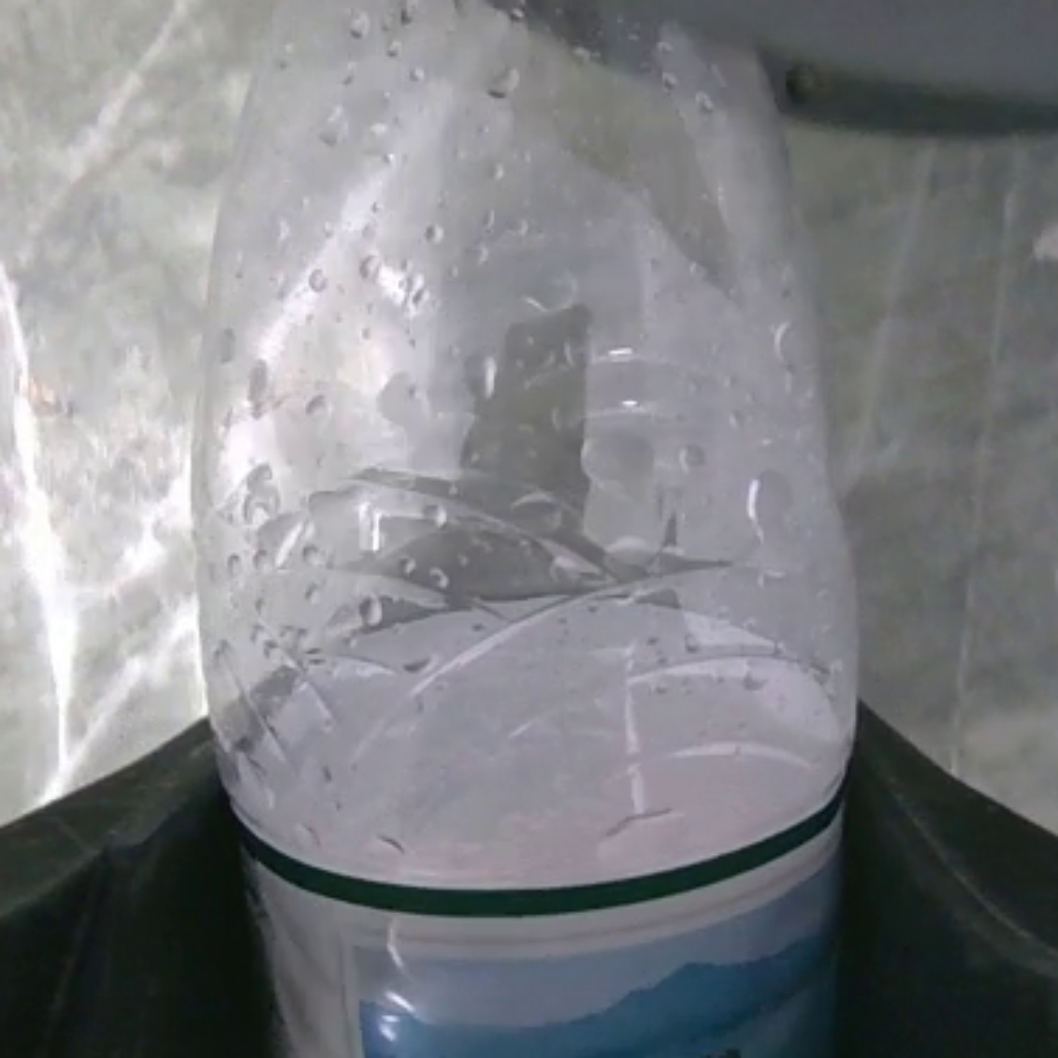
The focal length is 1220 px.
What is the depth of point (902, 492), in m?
0.148
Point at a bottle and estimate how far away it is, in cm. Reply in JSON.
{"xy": [489, 792], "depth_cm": 9.5}
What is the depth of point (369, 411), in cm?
13.7
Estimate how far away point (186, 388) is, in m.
0.150
